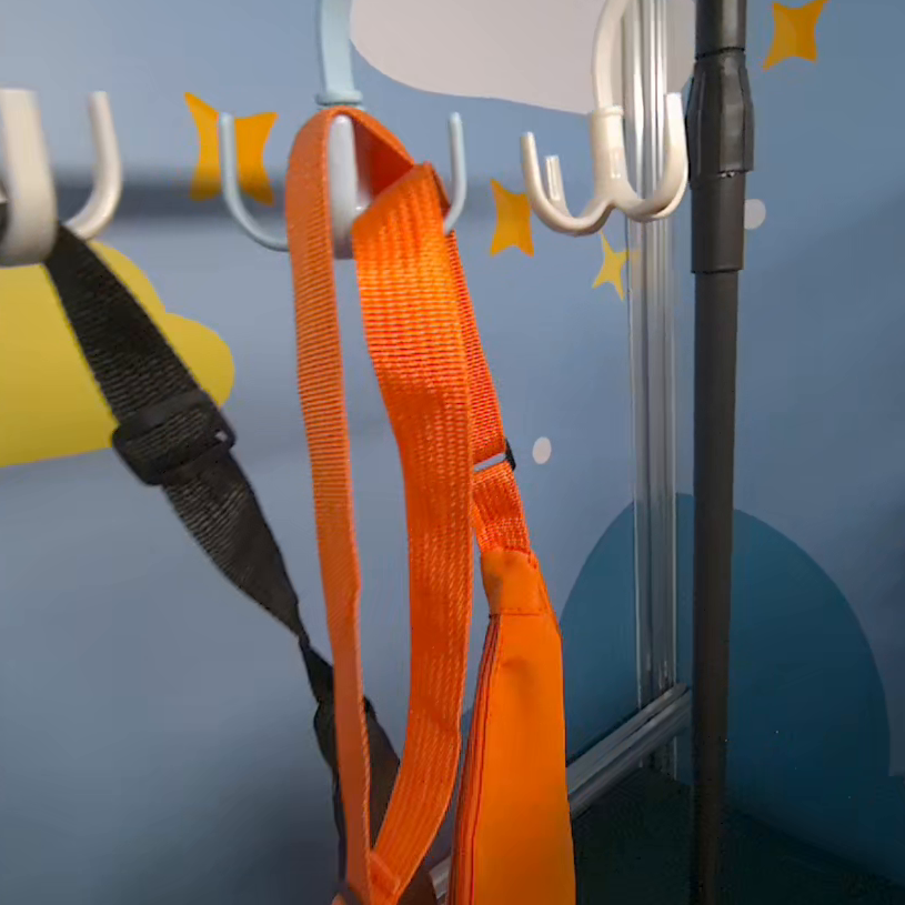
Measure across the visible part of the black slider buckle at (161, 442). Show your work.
Physical size: about 2.7 cm
Edges: (125, 461), (221, 413)
Size in pixels = sqrt((221 - 125)^2 + (461 - 413)^2) = 107 px
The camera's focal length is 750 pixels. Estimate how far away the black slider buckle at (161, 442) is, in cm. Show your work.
Distance from the camera = focal length * physical size / size in pixels = 750 * 2.7 / 107 = 18.9 cm
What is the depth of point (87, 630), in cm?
45.1
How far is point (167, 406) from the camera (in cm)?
19.7
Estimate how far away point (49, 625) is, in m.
0.436
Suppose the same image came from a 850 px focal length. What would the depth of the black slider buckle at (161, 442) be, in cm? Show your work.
Distance from the camera = focal length * physical size / size in pixels = 850 * 2.7 / 107 = 21.4 cm
